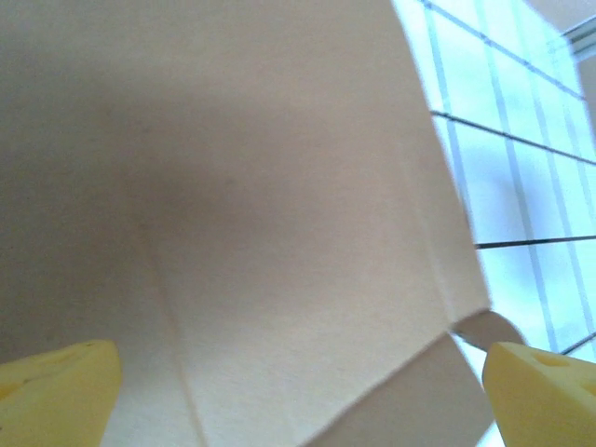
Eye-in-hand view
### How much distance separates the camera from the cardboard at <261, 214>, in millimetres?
About 162 mm.

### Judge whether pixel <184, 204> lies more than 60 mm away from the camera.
Yes.

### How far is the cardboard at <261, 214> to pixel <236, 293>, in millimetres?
About 36 mm.

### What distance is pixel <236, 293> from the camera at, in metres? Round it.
About 0.15 m.

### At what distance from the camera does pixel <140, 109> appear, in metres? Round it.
About 0.14 m.

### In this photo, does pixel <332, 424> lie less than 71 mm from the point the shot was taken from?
No.

